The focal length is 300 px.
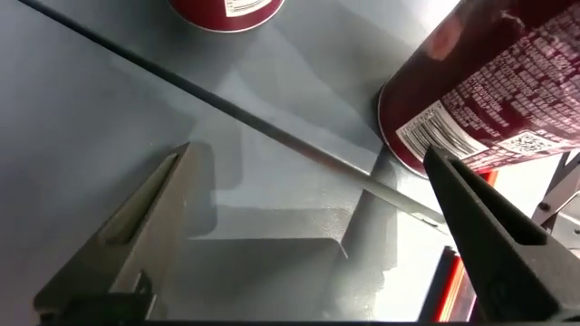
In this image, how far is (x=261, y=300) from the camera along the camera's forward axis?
0.130 m

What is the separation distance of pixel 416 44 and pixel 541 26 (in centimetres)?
10.6

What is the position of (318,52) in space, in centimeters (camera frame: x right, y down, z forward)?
(1.5, -6.3, 16.2)

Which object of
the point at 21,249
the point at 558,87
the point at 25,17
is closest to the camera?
the point at 558,87

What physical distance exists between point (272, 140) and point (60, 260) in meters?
0.105

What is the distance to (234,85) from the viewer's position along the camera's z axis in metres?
0.153

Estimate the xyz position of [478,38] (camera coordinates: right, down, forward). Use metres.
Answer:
(0.053, -0.037, 0.085)

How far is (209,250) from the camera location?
5.25 inches

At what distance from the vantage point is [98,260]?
0.072 m

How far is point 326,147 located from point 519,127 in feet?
0.258

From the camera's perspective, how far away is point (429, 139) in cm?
12.2

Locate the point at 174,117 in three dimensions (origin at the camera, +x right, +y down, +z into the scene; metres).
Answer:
(-0.057, -0.025, 0.146)

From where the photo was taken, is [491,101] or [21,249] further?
[21,249]

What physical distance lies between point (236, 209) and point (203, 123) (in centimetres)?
4.6

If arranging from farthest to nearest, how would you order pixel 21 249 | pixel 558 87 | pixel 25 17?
pixel 25 17, pixel 21 249, pixel 558 87

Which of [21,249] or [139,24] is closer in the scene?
[21,249]

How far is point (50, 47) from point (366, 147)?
6.50 inches

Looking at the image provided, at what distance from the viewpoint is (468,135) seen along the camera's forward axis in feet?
0.345

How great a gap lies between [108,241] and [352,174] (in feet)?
0.348

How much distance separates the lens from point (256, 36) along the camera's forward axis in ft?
0.526

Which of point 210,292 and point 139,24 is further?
point 139,24

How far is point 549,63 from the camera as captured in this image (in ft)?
0.237

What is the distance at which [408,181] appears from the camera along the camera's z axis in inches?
5.89
